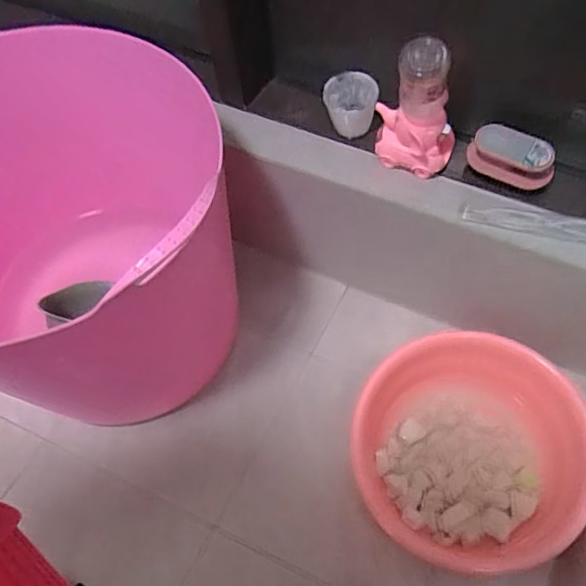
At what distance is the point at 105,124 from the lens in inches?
32.67

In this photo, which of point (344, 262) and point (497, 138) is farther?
point (344, 262)

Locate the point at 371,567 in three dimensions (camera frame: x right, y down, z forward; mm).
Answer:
(107, 375, 710)

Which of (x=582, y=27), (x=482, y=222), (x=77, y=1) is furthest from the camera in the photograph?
(x=77, y=1)

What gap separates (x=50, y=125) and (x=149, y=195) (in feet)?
0.539

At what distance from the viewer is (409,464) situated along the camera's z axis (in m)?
0.760

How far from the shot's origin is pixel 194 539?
76.5 centimetres

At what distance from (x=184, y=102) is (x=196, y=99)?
0.020 m

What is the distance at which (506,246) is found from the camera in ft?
2.394

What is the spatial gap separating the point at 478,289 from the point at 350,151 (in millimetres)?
290

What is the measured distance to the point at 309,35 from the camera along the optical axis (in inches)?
37.06

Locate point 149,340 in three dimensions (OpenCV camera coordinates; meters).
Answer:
(-0.242, 0.083, 0.945)

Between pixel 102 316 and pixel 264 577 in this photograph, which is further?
pixel 102 316

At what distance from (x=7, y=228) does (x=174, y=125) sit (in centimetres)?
36.8

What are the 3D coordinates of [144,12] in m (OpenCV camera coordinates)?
(-0.268, -0.509, 1.073)

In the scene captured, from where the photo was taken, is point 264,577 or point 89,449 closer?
point 264,577

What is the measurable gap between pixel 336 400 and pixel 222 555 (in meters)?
0.272

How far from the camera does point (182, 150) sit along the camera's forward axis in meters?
0.799

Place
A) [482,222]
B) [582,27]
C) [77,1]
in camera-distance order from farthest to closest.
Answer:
1. [77,1]
2. [582,27]
3. [482,222]

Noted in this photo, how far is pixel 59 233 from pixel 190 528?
0.520 metres

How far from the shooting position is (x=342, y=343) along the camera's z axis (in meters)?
0.904

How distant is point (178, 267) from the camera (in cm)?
89.5

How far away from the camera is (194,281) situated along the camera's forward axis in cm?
90.8
